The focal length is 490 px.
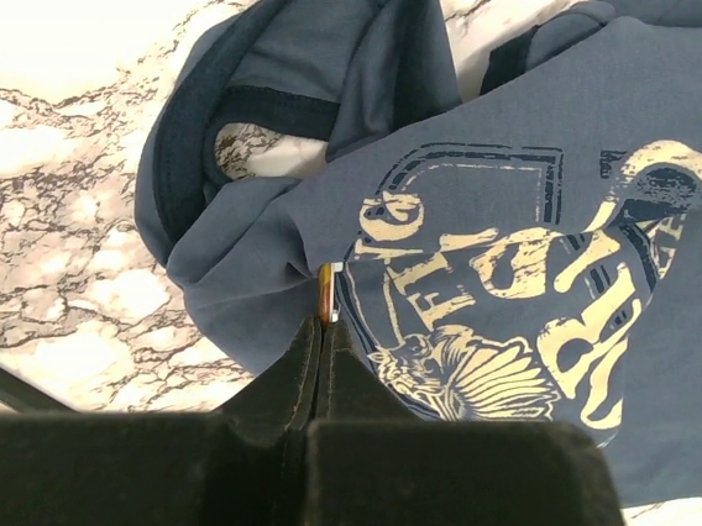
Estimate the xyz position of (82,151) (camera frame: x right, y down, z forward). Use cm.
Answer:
(-9.8, -4.1, 17.5)

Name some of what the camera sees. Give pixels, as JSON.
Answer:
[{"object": "brooch", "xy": [323, 290]}]

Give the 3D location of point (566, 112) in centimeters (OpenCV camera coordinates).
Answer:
(6.2, -4.3, 14.0)

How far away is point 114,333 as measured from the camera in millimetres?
209

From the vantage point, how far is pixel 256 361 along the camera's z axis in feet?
0.590

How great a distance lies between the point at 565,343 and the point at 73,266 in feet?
0.624

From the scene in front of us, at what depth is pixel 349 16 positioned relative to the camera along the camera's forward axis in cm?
16.0

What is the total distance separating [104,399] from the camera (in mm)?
223

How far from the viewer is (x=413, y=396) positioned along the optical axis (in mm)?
169

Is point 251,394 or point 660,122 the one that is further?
point 660,122

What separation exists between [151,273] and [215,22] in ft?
0.327

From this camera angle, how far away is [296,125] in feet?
0.567

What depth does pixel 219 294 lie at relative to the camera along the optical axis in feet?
0.527

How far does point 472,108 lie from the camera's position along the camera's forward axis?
0.142 meters

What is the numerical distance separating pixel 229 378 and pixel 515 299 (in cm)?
13.6

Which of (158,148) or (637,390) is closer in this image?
(158,148)

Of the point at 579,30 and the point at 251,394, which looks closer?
the point at 251,394

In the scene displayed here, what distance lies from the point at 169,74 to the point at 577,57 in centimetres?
13.1
